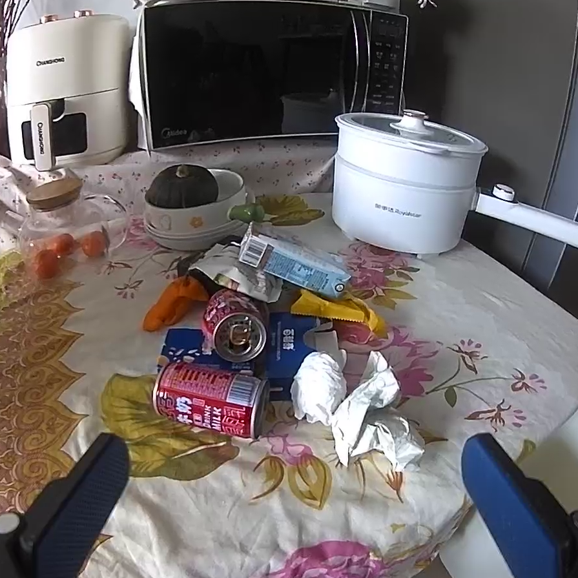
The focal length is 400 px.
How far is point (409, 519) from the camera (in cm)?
26.4
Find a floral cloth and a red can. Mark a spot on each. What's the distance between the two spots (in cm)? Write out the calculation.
Floral cloth: pixel (234, 544), depth ≈ 24.5 cm
Red can: pixel (198, 396), depth ≈ 29.6 cm
Gap across the image ≈ 10.3 cm
Depth gap = 29.6 − 24.5 = 5.1 cm
Straight-line distance = √(gap across the image² + depth gap²) = √(10.3² + 5.1²) = 11.5 cm
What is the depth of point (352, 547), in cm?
25.3
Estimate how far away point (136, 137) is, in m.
0.661
